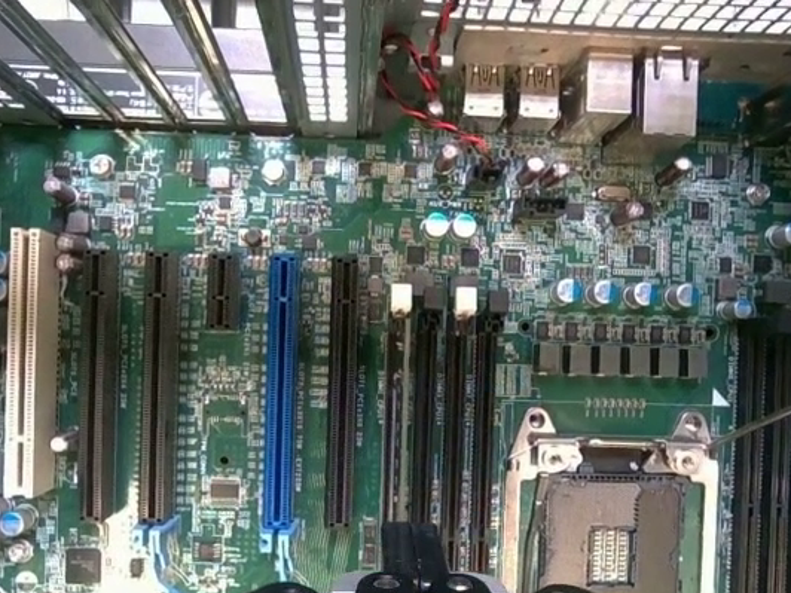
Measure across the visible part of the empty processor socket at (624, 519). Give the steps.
Physical size ≈ 7.7 cm
Opposite edges: (502, 514), (716, 523)
Size in pixels = √((716 - 502)² + (523 - 514)²) = 214 px
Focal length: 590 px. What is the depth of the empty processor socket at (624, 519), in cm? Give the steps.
Depth = focal length × physical size / size in pixels = 590 × 7.7 / 214 = 21.2 cm
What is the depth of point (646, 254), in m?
0.203
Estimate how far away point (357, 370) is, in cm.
20.0
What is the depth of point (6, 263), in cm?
19.1
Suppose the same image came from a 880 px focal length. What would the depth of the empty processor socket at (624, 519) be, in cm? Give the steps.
Depth = focal length × physical size / size in pixels = 880 × 7.7 / 214 = 31.7 cm
